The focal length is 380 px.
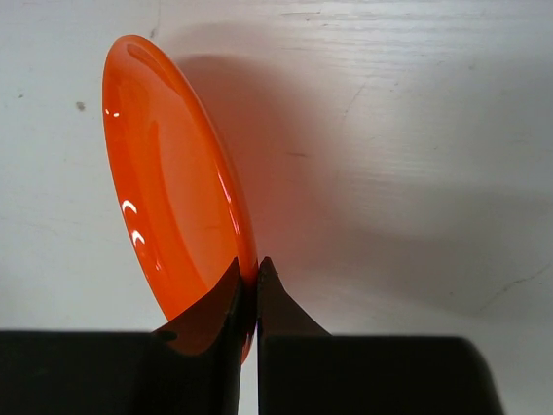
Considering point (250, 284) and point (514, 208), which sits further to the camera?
point (514, 208)

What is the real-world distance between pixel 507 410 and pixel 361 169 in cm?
14.0

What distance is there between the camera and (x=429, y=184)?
163mm

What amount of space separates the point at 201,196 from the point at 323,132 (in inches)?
2.69

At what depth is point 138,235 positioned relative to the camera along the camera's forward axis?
0.745 ft

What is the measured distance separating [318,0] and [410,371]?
16.0 centimetres

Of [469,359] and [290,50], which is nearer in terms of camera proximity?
[469,359]

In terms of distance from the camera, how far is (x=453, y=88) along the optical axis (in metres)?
0.148

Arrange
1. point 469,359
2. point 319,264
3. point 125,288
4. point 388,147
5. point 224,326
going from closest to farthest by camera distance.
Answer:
1. point 469,359
2. point 224,326
3. point 388,147
4. point 319,264
5. point 125,288

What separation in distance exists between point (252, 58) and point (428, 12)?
0.075 m

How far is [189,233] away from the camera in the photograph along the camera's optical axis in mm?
209

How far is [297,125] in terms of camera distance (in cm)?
17.9

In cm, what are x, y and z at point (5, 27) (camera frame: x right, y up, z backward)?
(-16.8, 11.1, -23.6)

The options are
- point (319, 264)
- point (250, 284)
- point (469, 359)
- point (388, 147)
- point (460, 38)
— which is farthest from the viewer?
point (319, 264)

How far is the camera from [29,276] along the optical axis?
330 millimetres

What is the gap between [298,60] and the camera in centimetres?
16.9

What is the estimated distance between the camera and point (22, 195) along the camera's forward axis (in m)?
0.291

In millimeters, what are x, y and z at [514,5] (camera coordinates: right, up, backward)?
(81, 69, -133)

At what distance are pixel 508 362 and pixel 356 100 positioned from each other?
0.458 ft

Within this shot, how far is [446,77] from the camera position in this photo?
0.148 metres

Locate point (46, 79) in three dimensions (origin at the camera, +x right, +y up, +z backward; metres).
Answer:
(-0.144, 0.080, -0.237)

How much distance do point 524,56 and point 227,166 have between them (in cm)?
11.1

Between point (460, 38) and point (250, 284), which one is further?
point (460, 38)
